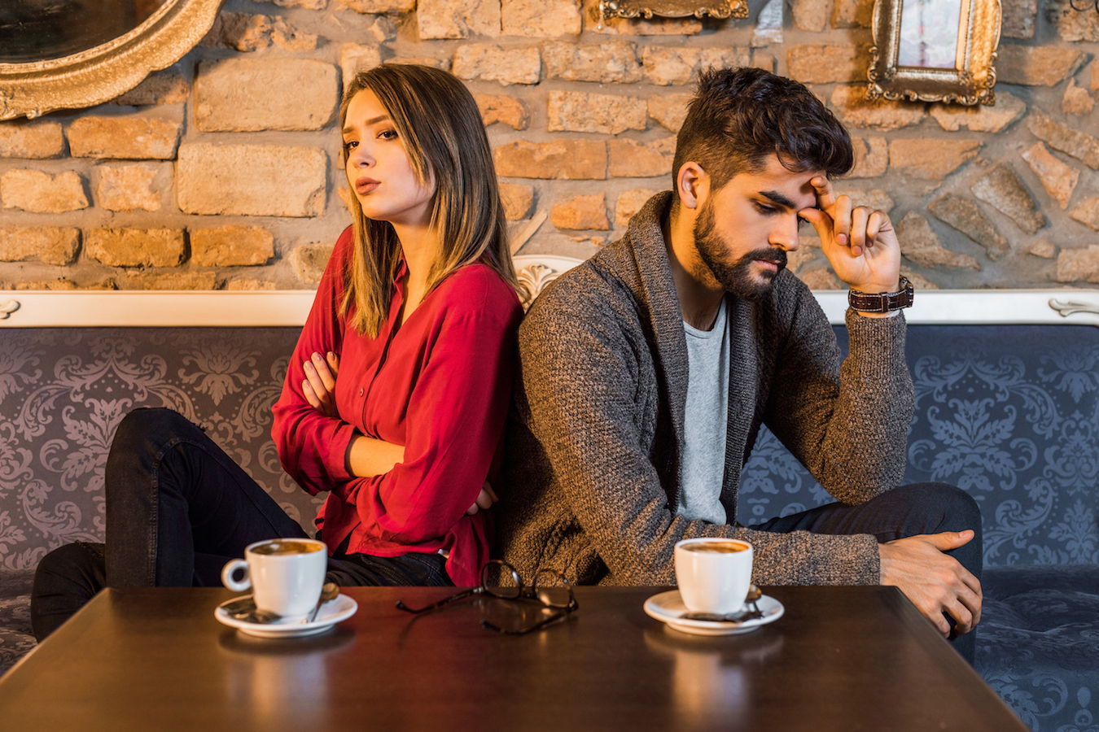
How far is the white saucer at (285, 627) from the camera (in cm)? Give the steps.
Edges: (214, 612), (358, 610)
Real size: about 13.8 cm
Size in pixels = sqrt((358 - 214)^2 + (612 - 610)^2) = 144 px
Focal length: about 1060 px
Distance = focal length * real size / size in pixels = 1060 * 13.8 / 144 = 101.6 cm
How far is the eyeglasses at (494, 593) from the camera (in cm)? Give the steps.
Edges: (396, 602), (578, 606)
Real size: about 19.3 cm
Size in pixels = sqrt((578 - 396)^2 + (606 - 602)^2) = 182 px
Distance = focal length * real size / size in pixels = 1060 * 19.3 / 182 = 112.4 cm
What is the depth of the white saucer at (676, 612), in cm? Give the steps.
Edges: (642, 607), (782, 615)
Real size: about 13.7 cm
Size in pixels = sqrt((782 - 642)^2 + (615 - 607)^2) = 140 px
Distance = focal length * real size / size in pixels = 1060 * 13.7 / 140 = 103.7 cm
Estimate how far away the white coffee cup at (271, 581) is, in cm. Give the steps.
Edges: (221, 577), (325, 577)
Real size: about 10.0 cm
Size in pixels = 325 - 221 = 104 px
Distance = focal length * real size / size in pixels = 1060 * 10.0 / 104 = 101.9 cm
